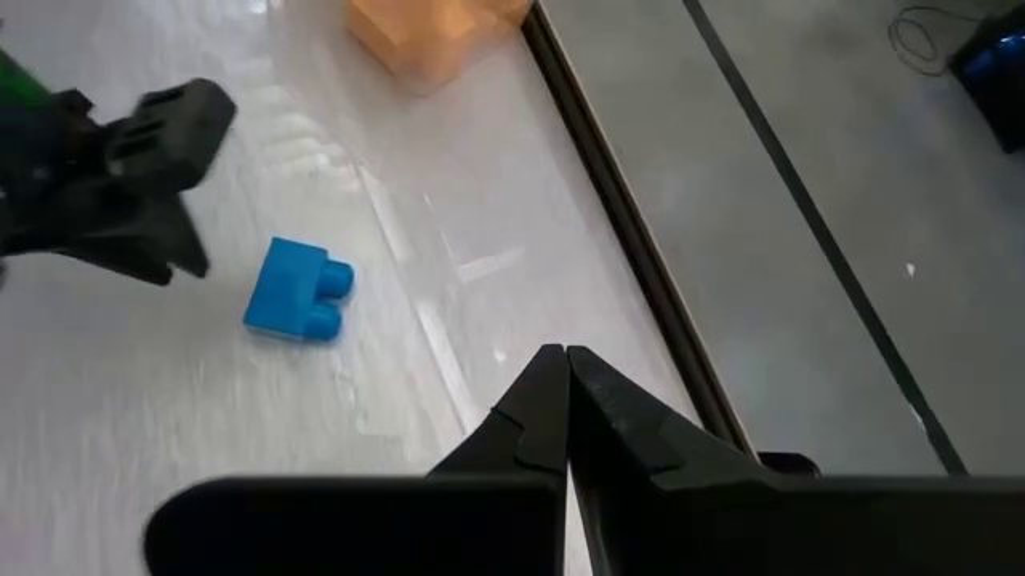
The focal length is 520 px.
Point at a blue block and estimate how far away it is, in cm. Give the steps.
Position in the image: (297, 295)
Edge pixels: (287, 338), (315, 247)
Apparent size = √((315 − 287)² + (338 − 247)²) = 95 px
True size ≈ 6.6 cm
Depth = focal length × true size / apparent size = 520 × 6.6 / 95 = 36.1 cm
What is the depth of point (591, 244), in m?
0.460
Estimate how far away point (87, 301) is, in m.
0.347
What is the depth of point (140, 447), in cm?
32.9
